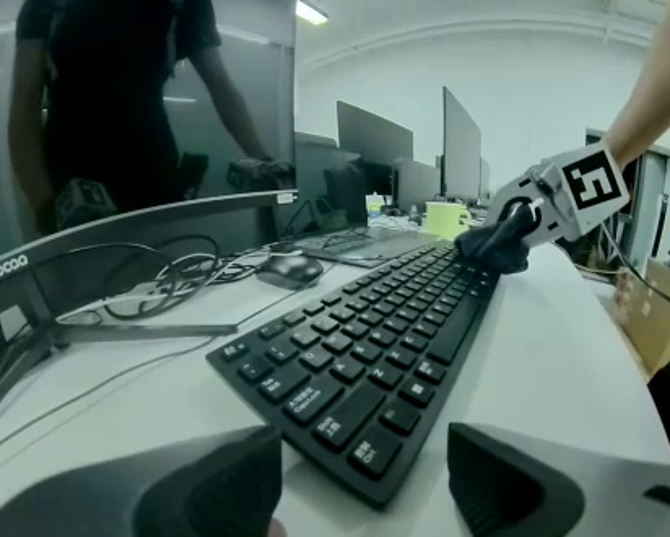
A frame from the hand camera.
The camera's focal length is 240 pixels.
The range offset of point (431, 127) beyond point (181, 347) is 2568 mm.
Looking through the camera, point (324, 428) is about 89 mm away.
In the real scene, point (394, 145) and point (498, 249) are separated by 1033 mm, point to point.
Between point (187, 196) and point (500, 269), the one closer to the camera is point (187, 196).
